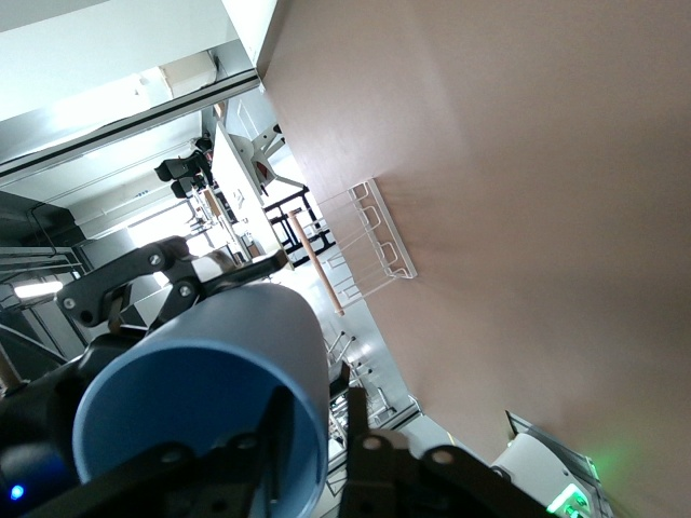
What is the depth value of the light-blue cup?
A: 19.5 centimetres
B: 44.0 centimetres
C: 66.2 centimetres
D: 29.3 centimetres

A

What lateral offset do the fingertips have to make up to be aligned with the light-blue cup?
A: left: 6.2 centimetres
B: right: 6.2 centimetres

A

